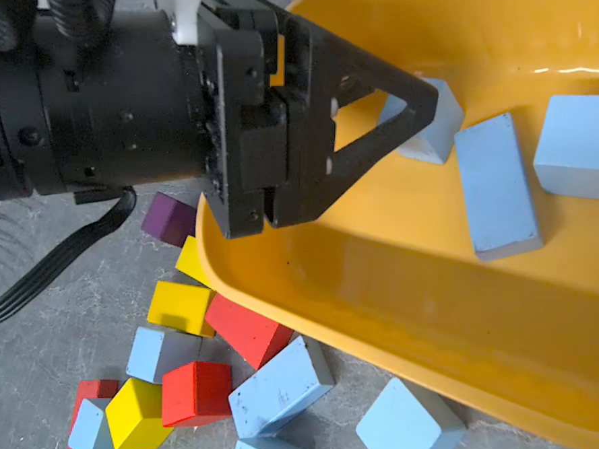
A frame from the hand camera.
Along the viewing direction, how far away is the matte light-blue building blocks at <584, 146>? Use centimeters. ~16.3 cm
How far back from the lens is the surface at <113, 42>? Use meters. ~0.145 m
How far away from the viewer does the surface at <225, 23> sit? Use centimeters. ~13.5 cm
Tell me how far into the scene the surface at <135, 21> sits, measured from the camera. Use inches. ~5.9 in
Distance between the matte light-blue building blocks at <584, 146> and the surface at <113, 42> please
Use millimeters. ~168 mm
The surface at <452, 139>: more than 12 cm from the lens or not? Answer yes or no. yes
